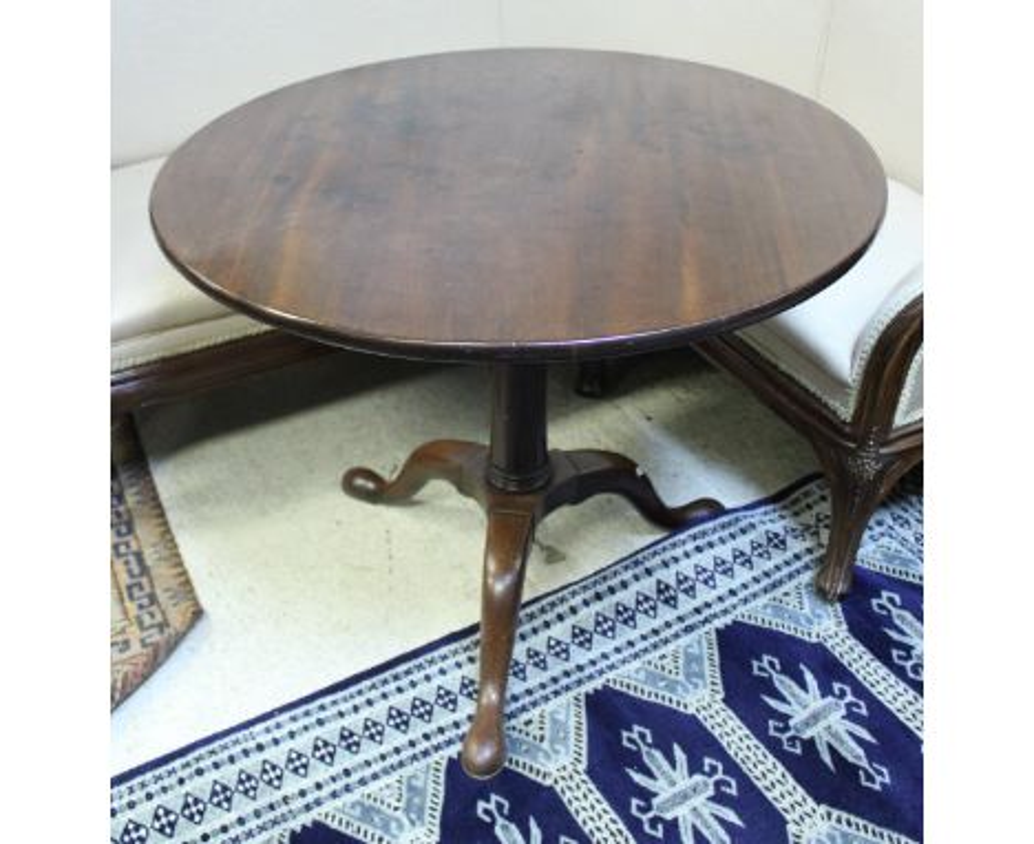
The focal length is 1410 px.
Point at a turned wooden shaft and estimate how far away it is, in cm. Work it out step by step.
Pixel: (518, 429)
Edge pixels: (518, 491), (520, 365)
Size in the image = √((520 - 518)² + (491 - 365)²) = 126 px
Physical size ≈ 18.0 cm
Depth = focal length · physical size / size in the image = 1410 · 18.0 / 126 = 201.4 cm
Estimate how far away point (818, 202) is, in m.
1.710
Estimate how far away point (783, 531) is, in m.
2.267
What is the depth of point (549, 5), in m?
2.670
